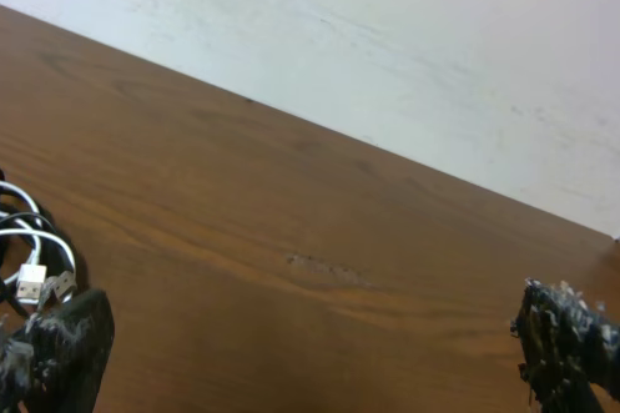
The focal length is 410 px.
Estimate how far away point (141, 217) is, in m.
0.329
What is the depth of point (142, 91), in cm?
50.1
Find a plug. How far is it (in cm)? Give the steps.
Location: (31, 271)
Edges: (28, 298), (33, 265)
Span in the image = √((33 − 28)² + (298 − 265)²) = 33 px
True span ≈ 1.9 cm
Distance = focal length × true span / span in the image = 410 × 1.9 / 33 = 23.6 cm
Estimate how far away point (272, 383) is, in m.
0.253
